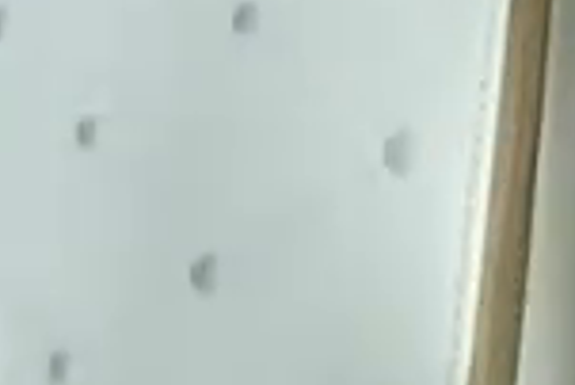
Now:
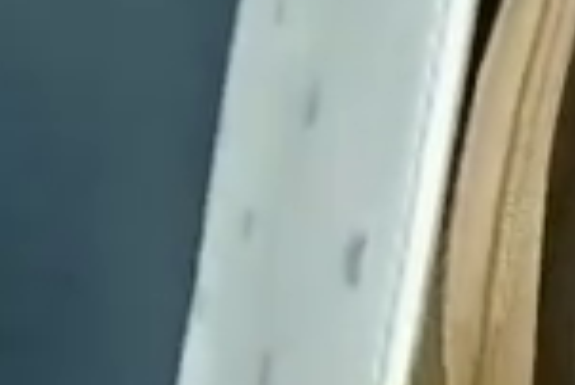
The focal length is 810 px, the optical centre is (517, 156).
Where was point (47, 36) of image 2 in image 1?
out of view
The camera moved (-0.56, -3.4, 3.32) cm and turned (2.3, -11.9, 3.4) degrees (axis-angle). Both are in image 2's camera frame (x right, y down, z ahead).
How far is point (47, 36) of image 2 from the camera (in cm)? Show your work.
Match in image 1: out of view, so can't triangulate
Depth ~ 17.6 cm
